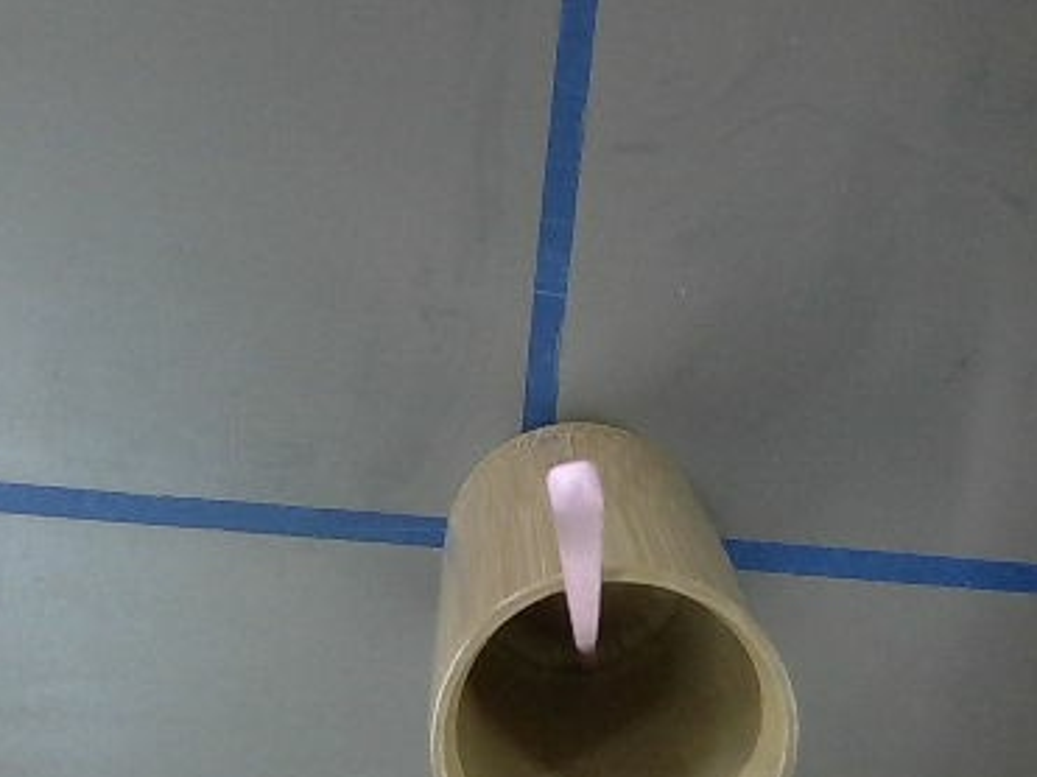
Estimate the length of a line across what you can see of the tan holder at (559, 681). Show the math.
Actual size ≈ 7.4 cm
Endpoints: (432, 745), (740, 591)
Apparent size = √((740 - 432)² + (745 - 591)²) = 344 px
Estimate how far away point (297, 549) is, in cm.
40.7
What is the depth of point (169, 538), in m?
0.41
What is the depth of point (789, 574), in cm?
40.7
